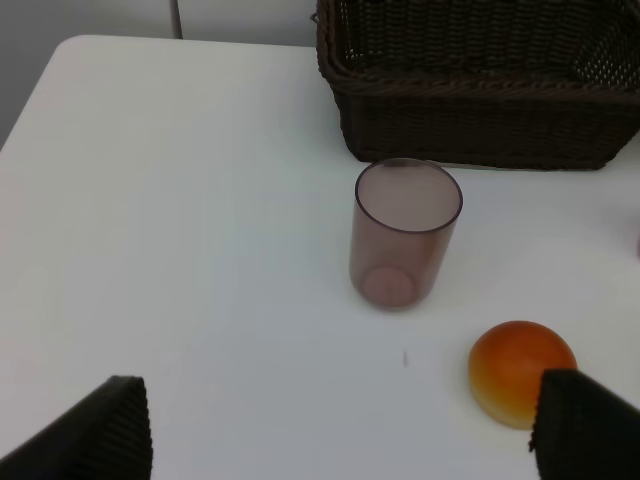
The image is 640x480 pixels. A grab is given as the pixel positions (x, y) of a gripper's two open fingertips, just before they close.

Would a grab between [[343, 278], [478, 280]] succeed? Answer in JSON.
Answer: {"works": false, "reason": "slips"}

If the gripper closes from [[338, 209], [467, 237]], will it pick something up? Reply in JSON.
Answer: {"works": true}

